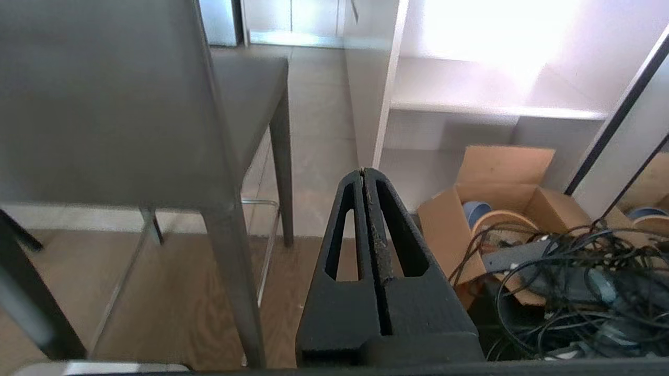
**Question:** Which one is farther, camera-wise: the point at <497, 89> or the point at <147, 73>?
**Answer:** the point at <497, 89>

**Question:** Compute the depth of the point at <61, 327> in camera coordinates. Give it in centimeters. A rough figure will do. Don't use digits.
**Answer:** fifty-seven centimetres

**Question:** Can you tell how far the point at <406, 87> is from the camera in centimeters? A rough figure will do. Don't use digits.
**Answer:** eighty-six centimetres

